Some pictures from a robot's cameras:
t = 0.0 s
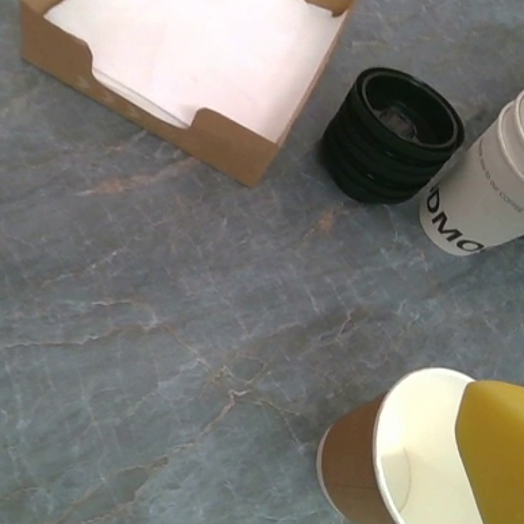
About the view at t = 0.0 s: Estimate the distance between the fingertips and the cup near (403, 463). That's about 25.7 centimetres.
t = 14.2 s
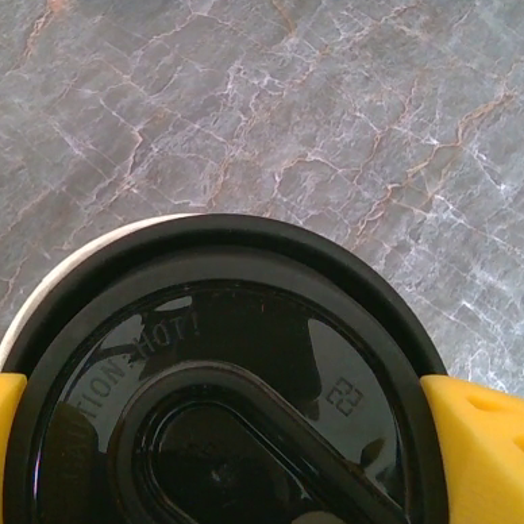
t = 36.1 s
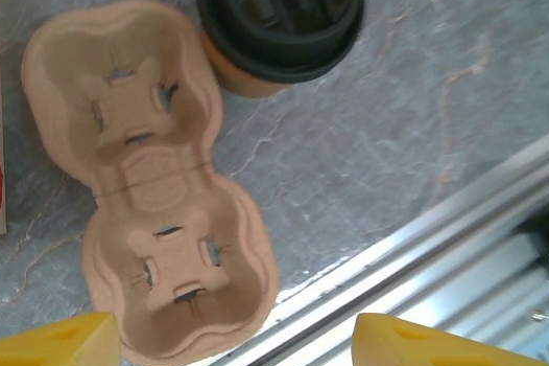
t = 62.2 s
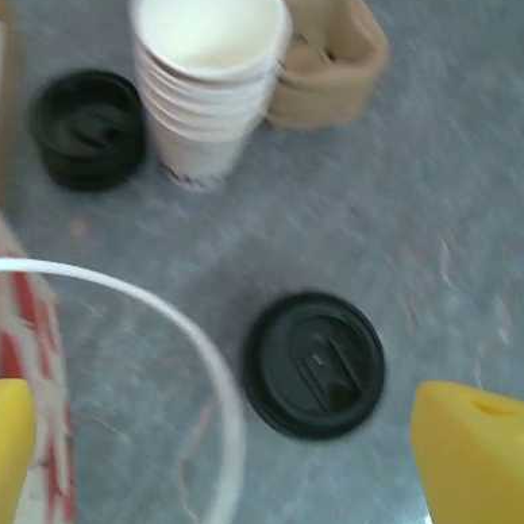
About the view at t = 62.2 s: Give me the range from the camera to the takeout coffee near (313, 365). Maybe 31.0 centimetres.
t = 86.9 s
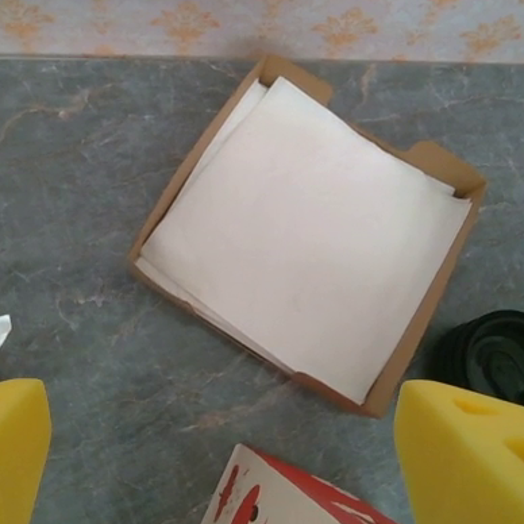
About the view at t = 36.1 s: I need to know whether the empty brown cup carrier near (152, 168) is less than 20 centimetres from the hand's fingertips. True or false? True.
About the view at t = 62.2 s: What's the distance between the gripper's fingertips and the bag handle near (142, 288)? Approximately 33.4 centimetres.
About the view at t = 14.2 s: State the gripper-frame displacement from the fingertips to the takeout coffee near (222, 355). Go 0.0 centimetres to the right, 1.2 centimetres up and 0.1 centimetres back.
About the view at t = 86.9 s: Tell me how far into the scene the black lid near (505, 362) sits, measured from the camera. About 38.8 centimetres.
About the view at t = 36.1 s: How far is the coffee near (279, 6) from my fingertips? Around 15.7 centimetres, I'd say.
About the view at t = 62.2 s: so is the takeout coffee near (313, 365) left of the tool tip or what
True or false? False.
